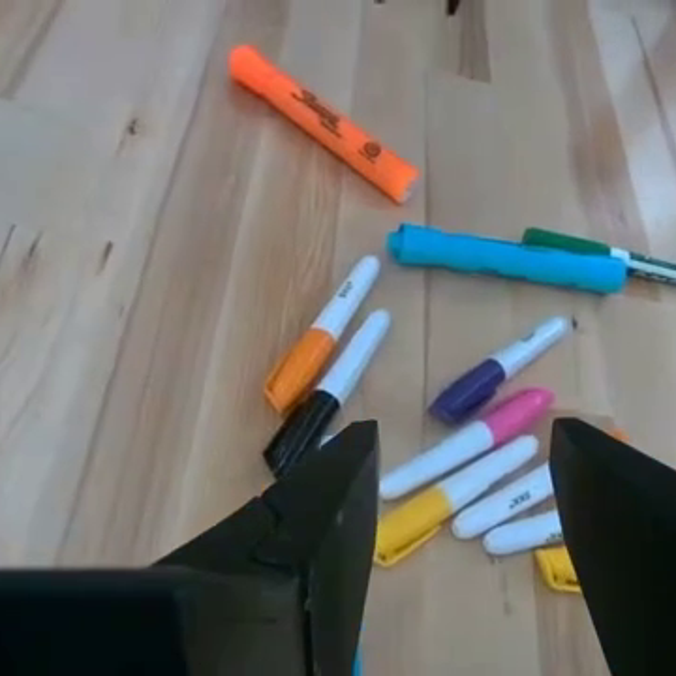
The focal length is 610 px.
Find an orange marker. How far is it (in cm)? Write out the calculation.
Pixel: (367, 156)
Endpoints: (229, 54), (412, 189)
Apparent size = √((412 − 229)² + (189 − 54)²) = 227 px
Real size ≈ 12.1 cm
Depth = focal length × real size ÷ apparent size = 610 × 12.1 ÷ 227 = 32.5 cm
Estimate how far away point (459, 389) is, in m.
0.25
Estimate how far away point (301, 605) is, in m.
0.06
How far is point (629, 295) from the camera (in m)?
0.32
